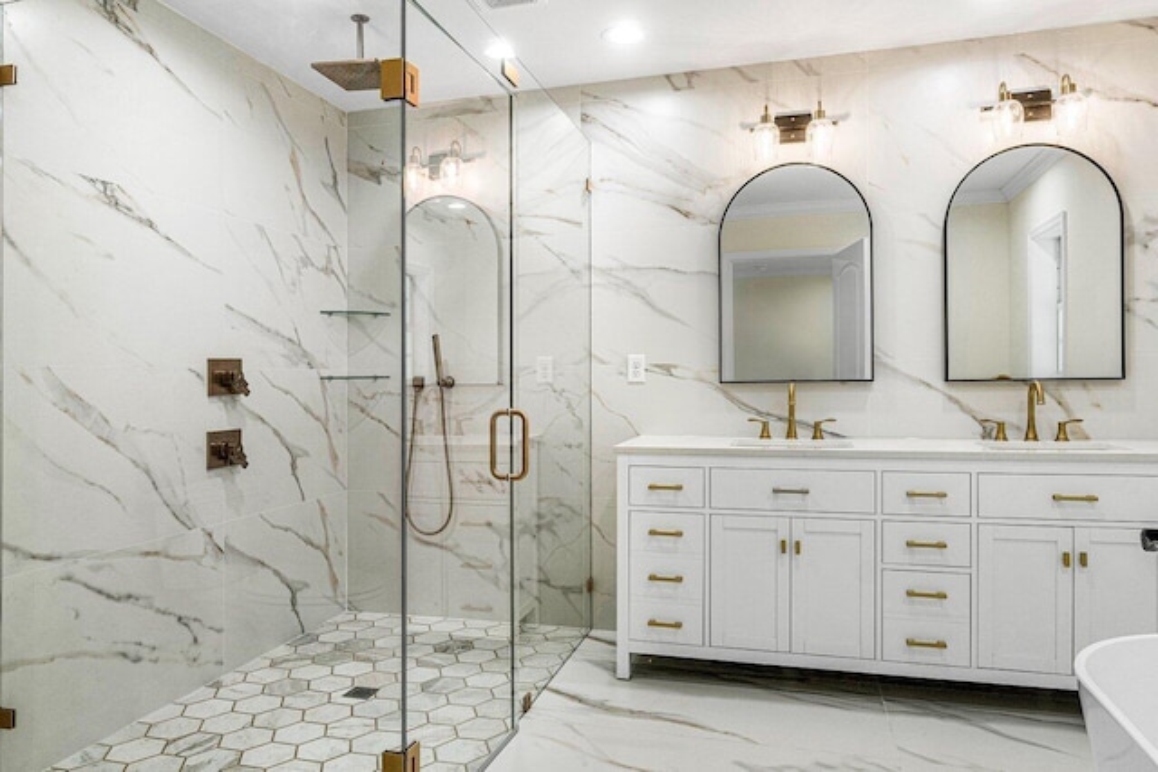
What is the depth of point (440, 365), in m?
1.915
